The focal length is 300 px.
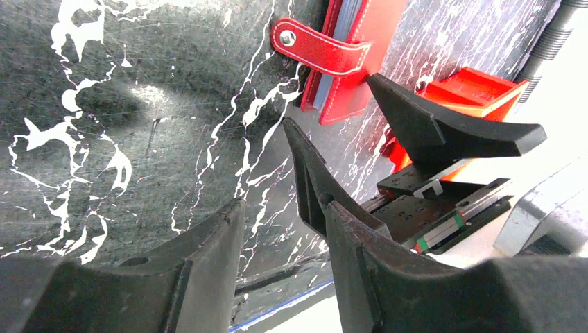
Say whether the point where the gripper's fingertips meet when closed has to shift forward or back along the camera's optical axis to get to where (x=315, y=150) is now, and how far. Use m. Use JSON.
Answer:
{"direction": "forward", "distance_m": 0.049}

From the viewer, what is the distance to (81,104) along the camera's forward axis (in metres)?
0.133

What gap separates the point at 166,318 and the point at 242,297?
1.043 feet

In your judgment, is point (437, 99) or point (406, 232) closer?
point (406, 232)

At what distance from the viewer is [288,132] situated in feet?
0.706

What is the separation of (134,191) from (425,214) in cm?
16.7

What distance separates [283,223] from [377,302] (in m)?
0.256

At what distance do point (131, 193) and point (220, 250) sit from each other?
10.3 centimetres

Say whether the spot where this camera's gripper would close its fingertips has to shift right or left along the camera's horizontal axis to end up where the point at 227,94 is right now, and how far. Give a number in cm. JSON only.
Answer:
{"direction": "left", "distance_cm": 3.5}

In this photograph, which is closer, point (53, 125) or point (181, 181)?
point (53, 125)

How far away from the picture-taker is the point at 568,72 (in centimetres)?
67.3

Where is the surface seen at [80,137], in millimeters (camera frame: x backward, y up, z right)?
(-140, 15, -98)

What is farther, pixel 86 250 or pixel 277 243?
pixel 277 243

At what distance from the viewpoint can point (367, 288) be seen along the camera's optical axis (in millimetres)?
73

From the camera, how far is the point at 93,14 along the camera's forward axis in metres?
0.119

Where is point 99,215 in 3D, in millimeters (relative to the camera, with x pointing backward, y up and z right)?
(-169, -26, -108)

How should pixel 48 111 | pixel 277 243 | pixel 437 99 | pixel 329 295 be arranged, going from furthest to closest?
pixel 329 295 → pixel 437 99 → pixel 277 243 → pixel 48 111

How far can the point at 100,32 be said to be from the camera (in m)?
0.123

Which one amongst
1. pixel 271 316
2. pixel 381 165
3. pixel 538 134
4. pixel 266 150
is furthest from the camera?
pixel 271 316

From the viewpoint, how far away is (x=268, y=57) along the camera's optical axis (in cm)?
18.8

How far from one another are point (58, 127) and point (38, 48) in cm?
3.4

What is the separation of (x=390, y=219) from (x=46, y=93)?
0.181 meters

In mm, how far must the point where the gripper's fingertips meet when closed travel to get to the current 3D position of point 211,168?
79

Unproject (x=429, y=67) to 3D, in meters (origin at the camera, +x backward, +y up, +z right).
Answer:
(-0.352, 0.120, 0.167)

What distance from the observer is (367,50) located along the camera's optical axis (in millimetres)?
213

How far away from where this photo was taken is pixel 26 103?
0.392 ft

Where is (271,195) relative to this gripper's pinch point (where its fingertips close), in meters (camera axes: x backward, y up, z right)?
(-0.125, -0.006, -0.013)
